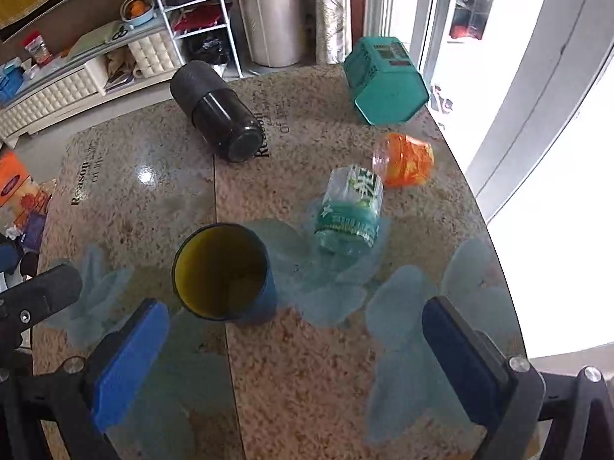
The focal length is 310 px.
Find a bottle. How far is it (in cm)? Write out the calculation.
Location: (345, 229)
Edges: (321, 204), (379, 216)
Size in the image = √((379 - 321)² + (216 - 204)²) = 59 px
True size ≈ 5.8 cm
Distance = focal length × true size / size in the image = 310 × 5.8 / 59 = 30.5 cm
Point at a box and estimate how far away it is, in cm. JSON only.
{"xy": [387, 89], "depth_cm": 36.2}
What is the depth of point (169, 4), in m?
1.181
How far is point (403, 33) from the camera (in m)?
1.478
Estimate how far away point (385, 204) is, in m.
0.361
